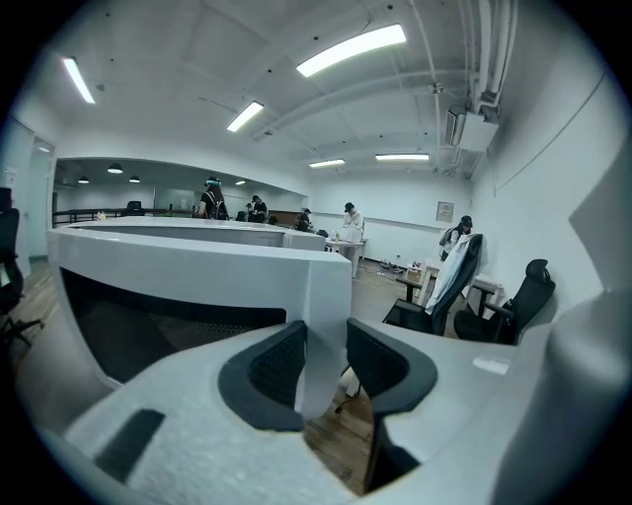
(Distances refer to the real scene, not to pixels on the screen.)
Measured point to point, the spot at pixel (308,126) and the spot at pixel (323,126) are 0.4 meters apart.
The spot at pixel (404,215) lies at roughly 4.0 meters from the camera.
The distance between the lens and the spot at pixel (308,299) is 0.1 meters.
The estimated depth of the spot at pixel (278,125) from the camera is 3.1 meters.
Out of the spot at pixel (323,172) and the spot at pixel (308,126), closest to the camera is the spot at pixel (308,126).
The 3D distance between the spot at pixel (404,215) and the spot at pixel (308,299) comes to 4.8 meters.
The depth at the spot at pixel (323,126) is 3.0 meters.
